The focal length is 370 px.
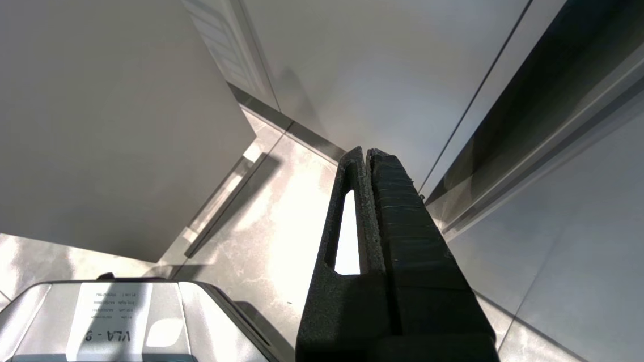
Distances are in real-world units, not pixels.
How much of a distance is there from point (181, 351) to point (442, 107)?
1.435ft

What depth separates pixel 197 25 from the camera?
0.630 m

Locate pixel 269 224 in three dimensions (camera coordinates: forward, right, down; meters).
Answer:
(0.805, -0.114, 0.094)

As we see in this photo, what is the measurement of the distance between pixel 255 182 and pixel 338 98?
1.192 feet

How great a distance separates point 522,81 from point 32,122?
0.437 meters

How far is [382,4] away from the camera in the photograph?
32.7cm

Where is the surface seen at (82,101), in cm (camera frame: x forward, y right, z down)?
(37.2, -23.9, -8.0)

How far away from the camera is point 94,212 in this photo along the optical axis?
1.563 ft

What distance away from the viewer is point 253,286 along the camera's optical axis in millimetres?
769

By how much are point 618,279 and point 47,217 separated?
61.5 cm

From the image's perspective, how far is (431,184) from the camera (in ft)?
1.912

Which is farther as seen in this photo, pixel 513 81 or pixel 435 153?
pixel 435 153

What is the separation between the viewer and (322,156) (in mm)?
837

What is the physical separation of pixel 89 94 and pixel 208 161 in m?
0.288

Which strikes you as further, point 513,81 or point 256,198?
point 256,198

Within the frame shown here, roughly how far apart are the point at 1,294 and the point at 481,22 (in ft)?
3.334

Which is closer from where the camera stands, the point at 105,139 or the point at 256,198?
the point at 105,139

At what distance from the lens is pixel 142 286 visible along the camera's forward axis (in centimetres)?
51.1

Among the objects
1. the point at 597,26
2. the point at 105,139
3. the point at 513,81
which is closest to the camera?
the point at 597,26

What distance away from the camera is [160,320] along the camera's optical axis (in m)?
0.490

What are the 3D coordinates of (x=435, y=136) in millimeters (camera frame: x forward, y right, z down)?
(452, 143, -56)

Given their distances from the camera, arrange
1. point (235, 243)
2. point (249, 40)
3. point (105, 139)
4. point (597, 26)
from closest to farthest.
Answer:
point (597, 26)
point (105, 139)
point (249, 40)
point (235, 243)

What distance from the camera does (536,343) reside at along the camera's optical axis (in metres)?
0.676
